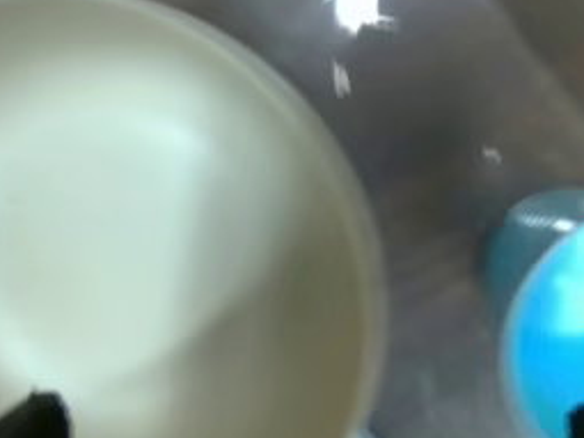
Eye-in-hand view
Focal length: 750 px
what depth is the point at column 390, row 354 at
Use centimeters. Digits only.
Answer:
28.0
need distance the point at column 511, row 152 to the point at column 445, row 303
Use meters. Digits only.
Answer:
0.060
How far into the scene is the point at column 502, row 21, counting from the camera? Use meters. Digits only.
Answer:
0.249
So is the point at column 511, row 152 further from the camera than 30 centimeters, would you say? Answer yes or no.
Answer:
No.
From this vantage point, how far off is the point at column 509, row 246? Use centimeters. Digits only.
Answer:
24.6
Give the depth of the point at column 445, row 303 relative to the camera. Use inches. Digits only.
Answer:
10.7
